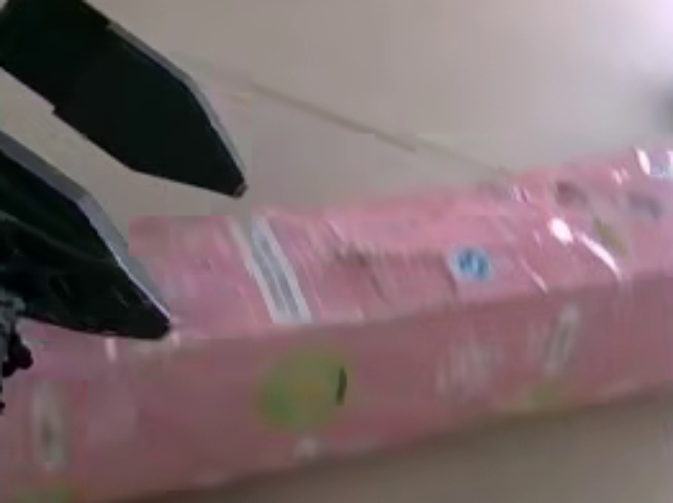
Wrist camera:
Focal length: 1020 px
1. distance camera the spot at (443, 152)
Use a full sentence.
Measured from the camera, the spot at (443, 152) is 0.368 metres away.
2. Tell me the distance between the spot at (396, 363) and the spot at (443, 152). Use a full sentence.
In the real scene, the spot at (396, 363) and the spot at (443, 152) are separated by 0.149 metres, point to point.
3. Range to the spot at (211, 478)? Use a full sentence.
In camera coordinates, the spot at (211, 478) has a depth of 0.227 metres.
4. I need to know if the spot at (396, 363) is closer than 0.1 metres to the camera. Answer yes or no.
no
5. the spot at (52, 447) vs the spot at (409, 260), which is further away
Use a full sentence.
Between the spot at (52, 447) and the spot at (409, 260), the greater distance from the camera belongs to the spot at (409, 260).
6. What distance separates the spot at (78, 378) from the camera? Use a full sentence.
The range from the camera to the spot at (78, 378) is 0.199 metres.
